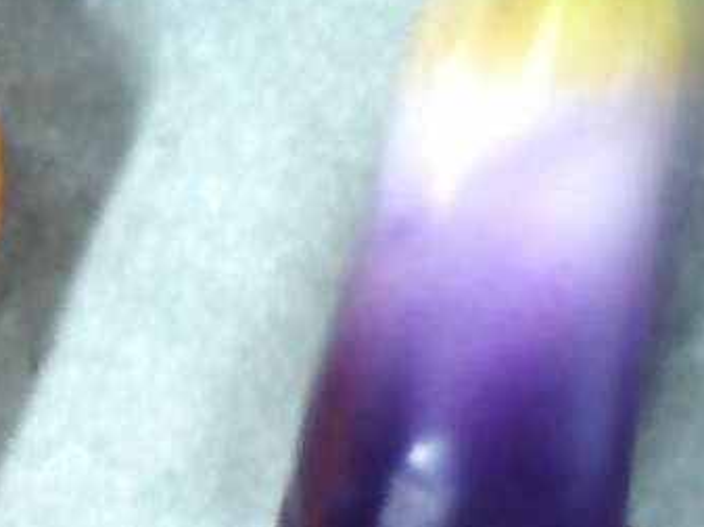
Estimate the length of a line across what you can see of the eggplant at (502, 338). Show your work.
Real size ≈ 3.4 cm
Endpoints: (337, 316), (645, 358)
Apparent size = √((645 − 337)² + (358 − 316)²) = 311 px
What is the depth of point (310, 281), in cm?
12.9
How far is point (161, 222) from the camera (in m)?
0.130
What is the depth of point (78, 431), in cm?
13.9
